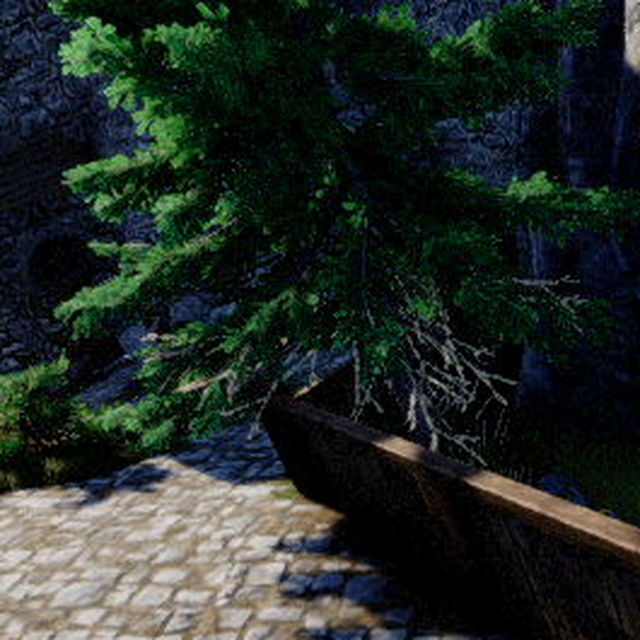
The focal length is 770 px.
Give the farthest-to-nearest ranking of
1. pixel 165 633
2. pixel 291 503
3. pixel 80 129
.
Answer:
pixel 80 129 → pixel 291 503 → pixel 165 633

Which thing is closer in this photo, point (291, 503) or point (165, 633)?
point (165, 633)

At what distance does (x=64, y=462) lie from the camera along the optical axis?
11037 mm

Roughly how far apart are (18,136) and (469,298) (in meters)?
20.5

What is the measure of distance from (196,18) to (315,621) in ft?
17.3

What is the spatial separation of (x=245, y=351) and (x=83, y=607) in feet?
9.04

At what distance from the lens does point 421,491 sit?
5.73m

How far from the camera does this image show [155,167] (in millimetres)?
7324

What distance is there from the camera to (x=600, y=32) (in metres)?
10.2

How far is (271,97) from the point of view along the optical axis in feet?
23.2

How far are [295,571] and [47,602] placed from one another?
7.71 feet

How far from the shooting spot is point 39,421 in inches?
460

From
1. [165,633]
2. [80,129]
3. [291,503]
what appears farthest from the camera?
[80,129]

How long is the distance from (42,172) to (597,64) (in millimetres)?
16748

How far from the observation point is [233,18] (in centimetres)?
750

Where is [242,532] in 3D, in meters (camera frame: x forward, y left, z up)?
(8.02, 0.75, -2.22)

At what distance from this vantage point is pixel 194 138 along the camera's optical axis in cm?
699

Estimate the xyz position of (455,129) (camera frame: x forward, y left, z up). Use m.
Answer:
(18.51, -3.28, 4.35)

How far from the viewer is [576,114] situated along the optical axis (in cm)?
1044

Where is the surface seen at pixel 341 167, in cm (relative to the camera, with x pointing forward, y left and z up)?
(823, -29, 149)

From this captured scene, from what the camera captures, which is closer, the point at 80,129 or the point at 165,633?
the point at 165,633

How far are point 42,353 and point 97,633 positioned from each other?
65.9ft
